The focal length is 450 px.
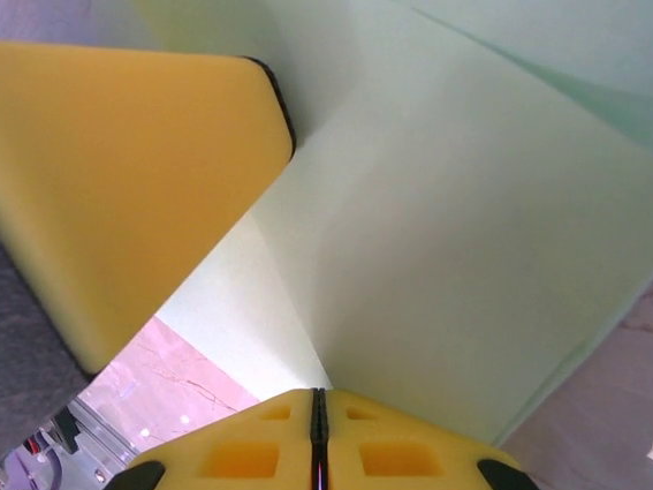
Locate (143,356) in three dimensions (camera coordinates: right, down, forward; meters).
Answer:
(-0.064, 0.039, 0.156)

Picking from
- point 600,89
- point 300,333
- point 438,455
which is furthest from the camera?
point 300,333

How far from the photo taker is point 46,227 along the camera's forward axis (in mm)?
42

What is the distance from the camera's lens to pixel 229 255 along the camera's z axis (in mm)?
95

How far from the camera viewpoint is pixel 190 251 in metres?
0.053

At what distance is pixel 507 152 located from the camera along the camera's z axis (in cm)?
5.2

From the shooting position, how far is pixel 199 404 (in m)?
0.145

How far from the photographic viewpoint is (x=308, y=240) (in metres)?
0.079

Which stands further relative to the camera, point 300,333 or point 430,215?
point 300,333

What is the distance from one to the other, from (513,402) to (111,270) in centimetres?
5.9

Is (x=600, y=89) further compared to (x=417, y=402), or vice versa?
(x=417, y=402)

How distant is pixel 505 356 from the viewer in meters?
0.066

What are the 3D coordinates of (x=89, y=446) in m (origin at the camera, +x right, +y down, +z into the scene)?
(-0.156, 0.133, 0.292)

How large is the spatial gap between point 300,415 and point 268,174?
0.041 meters

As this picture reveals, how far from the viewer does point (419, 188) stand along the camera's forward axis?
0.061 metres

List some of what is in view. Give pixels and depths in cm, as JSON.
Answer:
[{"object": "paper", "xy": [467, 227], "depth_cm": 6.0}]

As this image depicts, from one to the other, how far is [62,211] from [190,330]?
0.086 metres

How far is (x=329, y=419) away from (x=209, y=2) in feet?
0.224
